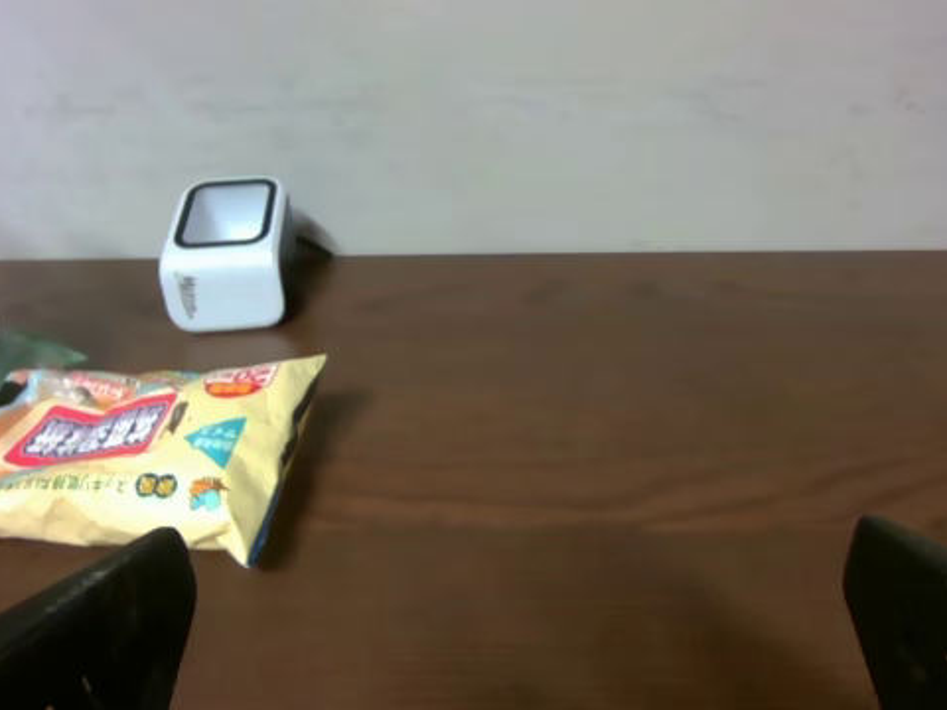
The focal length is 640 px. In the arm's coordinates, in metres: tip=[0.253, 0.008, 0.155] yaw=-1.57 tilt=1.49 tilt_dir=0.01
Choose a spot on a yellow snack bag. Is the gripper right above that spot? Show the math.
Yellow snack bag: pixel (117, 454)
Spot straight below the gripper: below the image
Gap right in the image ≈ -0.199 m
Gap up in the image ≈ 0.180 m
Image right, in the arm's axes = (cos(yaw), sin(yaw)) = (cos(-1.57), sin(-1.57)) = (0.001, -1.000)
Image up, in the arm's axes = (-sin(yaw), cos(yaw)) = (1.000, 0.001)
Move = gap right * image right + gap up * image up = -0.199 * (0.001, -1.000) + 0.180 * (1.000, 0.001) = (0.180, 0.199) m
Goal = tip + move = (0.253, 0.008) + (0.180, 0.199) = (0.433, 0.207) m
Distance to move = sqrt(0.180^2 + 0.199^2) = 0.268 m
Lined up (within 0.02 m)? 0.268 >= 0.02, so no
